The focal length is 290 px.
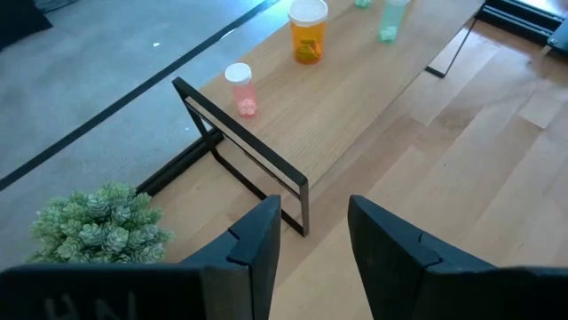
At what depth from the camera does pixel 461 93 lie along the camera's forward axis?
0.52 m

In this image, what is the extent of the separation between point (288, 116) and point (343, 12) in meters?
0.20

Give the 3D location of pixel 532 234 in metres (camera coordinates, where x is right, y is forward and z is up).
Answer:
(0.340, 0.392, -0.099)

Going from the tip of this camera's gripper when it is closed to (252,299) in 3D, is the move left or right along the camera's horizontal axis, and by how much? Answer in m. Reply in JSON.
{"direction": "left", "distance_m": 0.018}

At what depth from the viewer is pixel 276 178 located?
0.972 ft

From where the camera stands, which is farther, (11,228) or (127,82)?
(127,82)

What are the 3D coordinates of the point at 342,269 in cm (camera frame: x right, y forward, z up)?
(7.6, 38.6, -14.4)

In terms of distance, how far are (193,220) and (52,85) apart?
1802 mm

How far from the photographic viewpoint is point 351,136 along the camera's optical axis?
1.042 feet

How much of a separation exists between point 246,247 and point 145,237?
0.981ft

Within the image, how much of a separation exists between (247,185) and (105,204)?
0.20 m

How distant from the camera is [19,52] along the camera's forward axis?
71.46 inches

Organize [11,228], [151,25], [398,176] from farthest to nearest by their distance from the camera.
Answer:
[151,25], [11,228], [398,176]

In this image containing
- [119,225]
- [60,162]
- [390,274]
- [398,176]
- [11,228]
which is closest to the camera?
[390,274]

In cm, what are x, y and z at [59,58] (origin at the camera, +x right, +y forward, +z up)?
(-140.9, 176.6, 65.0)

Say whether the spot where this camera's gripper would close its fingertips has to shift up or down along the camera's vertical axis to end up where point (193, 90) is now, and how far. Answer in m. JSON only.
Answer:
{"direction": "up", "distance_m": 0.099}

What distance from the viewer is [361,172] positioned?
455 mm

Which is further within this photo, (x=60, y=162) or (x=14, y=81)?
(x=14, y=81)

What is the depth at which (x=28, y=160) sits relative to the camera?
1406 millimetres

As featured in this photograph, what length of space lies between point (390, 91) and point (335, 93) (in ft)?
0.22

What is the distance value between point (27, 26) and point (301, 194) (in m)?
2.50

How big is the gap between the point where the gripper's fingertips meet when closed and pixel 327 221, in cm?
32.1

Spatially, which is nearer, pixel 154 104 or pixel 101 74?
pixel 154 104

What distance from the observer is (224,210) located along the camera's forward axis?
44.0 centimetres

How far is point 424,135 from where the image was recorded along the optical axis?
0.48 meters

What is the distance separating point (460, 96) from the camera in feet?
1.70

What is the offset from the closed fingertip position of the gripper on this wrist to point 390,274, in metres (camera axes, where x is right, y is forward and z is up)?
(0.016, -0.038, -0.009)
